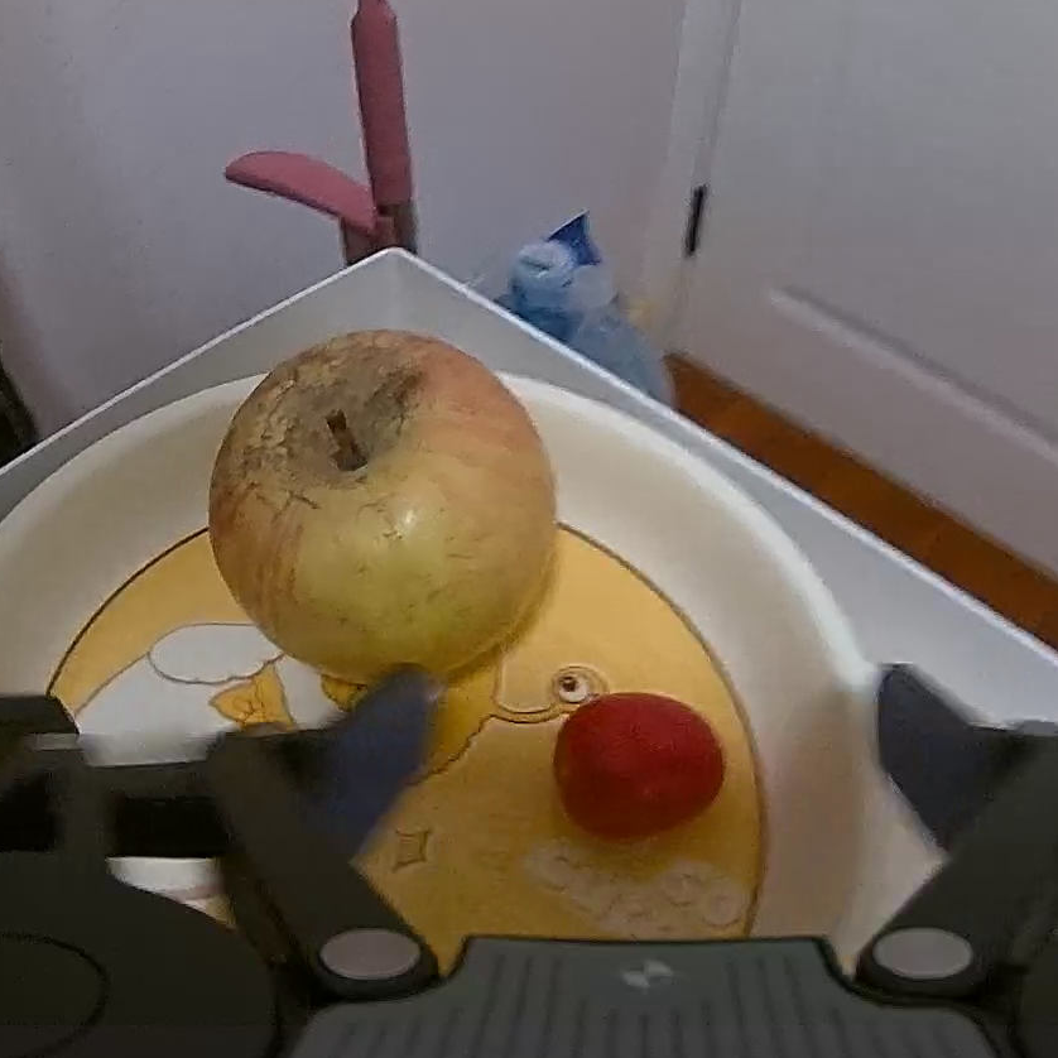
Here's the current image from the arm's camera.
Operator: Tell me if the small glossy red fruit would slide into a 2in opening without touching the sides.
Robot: Yes
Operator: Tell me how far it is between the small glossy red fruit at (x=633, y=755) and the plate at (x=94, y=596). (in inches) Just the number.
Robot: 5.2
